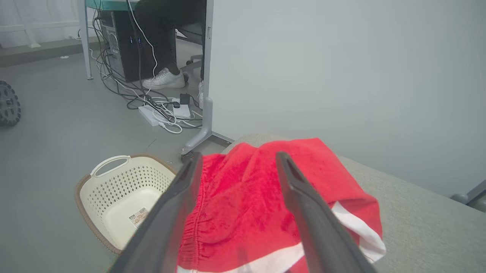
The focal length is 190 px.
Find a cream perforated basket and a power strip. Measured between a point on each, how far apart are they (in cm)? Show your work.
Cream perforated basket: pixel (82, 189), depth ≈ 48.4 cm
Power strip: pixel (180, 111), depth ≈ 112.9 cm
Offset across the image ≈ 32.6 cm
Depth offset = 112.9 − 48.4 = 64.5 cm
Distance = √(offset across the image² + depth offset²) = √(32.6² + 64.5²) = 72.3 cm
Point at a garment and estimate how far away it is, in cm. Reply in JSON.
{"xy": [243, 212], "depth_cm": 16.7}
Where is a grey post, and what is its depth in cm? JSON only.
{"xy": [207, 94], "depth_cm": 80.8}
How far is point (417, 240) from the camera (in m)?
0.240
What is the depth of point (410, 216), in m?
0.275
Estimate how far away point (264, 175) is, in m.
0.188
